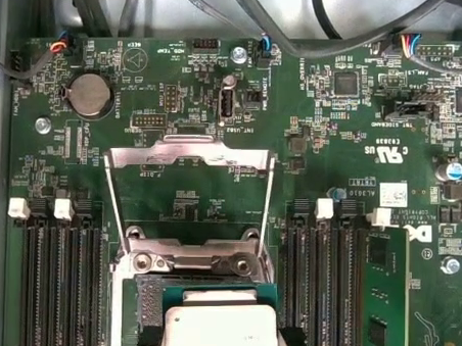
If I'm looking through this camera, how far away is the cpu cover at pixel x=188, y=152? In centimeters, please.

It's 19.2 cm away.

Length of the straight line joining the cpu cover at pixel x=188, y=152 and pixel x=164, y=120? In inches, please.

Estimated: 0.8 in.

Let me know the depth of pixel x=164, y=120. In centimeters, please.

19.4 cm from the camera.

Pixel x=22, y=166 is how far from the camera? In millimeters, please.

I'd say 189 mm.

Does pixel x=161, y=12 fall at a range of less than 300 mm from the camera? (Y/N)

Y

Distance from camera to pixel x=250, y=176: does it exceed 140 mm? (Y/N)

Y

